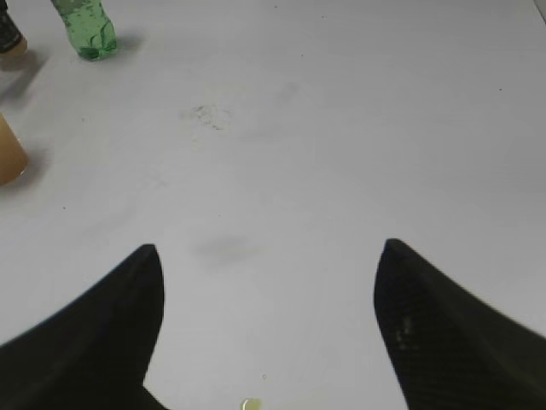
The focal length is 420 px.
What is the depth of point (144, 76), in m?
0.542
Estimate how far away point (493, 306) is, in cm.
33.0
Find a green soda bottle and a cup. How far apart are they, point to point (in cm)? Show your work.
Green soda bottle: at (90, 29), depth ≈ 54.6 cm
Cup: at (14, 160), depth ≈ 43.6 cm
Gap in the image plane ≈ 17.9 cm
Depth gap = 54.6 − 43.6 = 11.0 cm
Distance = √(gap in the image plane² + depth gap²) = √(17.9² + 11.0²) = 21.0 cm
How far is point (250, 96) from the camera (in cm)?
50.4
